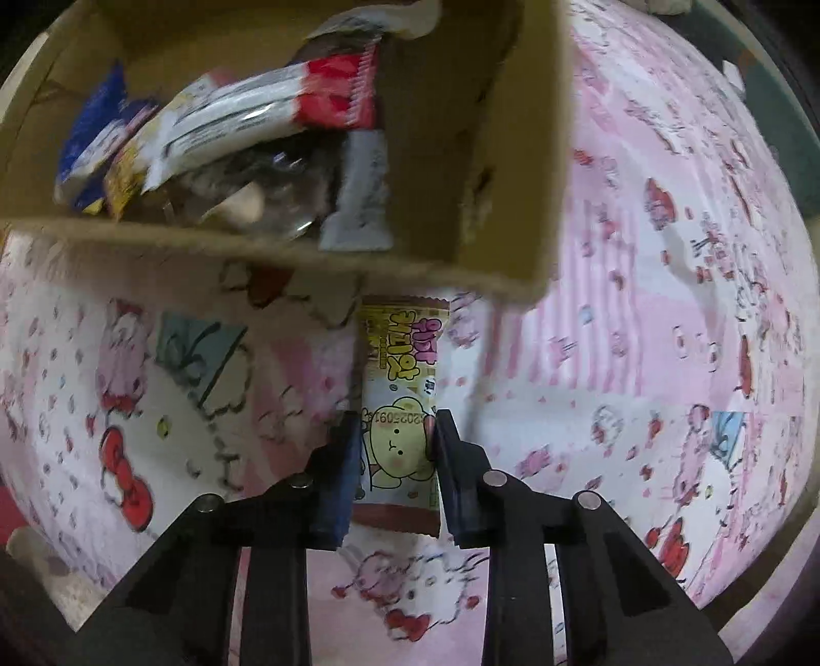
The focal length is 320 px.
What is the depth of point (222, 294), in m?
0.13
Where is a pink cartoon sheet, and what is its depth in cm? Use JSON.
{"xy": [659, 382], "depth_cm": 11.9}
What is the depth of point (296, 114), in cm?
7.9
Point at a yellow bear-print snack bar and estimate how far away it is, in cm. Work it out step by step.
Position in the image: (403, 329)
Edges: (362, 412), (434, 416)
Size in the image = √((434 − 362)² + (416 − 412)²) = 72 px
Physical size ≈ 2.7 cm
Distance from the camera = focal length × physical size ÷ size in the image = 320 × 2.7 ÷ 72 = 12.0 cm
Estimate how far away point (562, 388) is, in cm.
11.9
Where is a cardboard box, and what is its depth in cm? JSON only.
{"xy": [476, 98], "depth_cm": 11.4}
